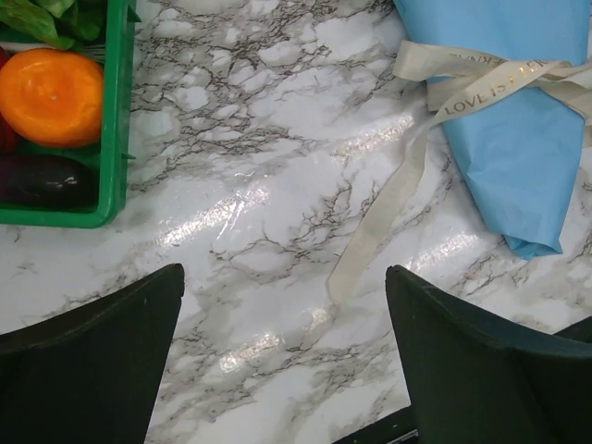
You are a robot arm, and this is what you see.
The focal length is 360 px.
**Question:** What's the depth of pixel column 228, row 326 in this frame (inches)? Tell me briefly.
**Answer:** Somewhere near 13.6in.

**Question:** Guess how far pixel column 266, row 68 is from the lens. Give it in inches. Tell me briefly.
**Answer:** Looks like 13.6in.

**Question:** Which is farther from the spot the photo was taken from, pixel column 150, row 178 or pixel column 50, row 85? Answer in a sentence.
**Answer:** Pixel column 150, row 178 is the more distant one.

